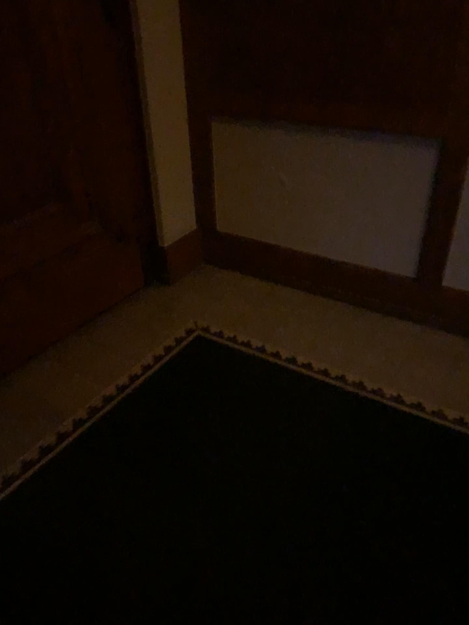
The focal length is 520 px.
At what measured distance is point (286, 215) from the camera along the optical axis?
271 centimetres

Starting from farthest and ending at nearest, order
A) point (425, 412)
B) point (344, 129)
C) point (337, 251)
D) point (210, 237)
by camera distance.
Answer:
point (210, 237), point (337, 251), point (344, 129), point (425, 412)

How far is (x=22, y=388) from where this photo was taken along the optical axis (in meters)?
2.21

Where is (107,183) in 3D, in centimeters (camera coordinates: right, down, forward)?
(-60, -58, 245)

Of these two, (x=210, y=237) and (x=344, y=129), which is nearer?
(x=344, y=129)

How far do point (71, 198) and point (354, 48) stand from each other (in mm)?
1351

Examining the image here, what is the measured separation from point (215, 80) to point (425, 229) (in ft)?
4.08

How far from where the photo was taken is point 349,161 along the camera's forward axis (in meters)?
2.38

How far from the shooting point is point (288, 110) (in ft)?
7.87

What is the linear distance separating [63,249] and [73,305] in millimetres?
284

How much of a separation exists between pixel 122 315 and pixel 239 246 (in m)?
0.77

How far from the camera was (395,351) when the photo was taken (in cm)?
235

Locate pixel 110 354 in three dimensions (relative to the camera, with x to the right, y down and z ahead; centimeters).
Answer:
(-57, 22, 240)

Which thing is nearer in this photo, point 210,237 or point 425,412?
point 425,412

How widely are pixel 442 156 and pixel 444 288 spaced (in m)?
0.60

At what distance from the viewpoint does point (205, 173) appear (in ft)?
9.39

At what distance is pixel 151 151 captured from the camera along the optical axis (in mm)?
2555

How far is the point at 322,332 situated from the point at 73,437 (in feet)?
4.03

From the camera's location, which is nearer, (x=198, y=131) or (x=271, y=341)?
(x=271, y=341)

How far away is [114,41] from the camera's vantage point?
227 centimetres

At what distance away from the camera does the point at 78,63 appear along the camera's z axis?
6.94 ft

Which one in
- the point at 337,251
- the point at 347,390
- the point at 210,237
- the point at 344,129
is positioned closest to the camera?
the point at 347,390

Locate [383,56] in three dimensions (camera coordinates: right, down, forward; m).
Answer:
(0.60, -1.00, 2.07)
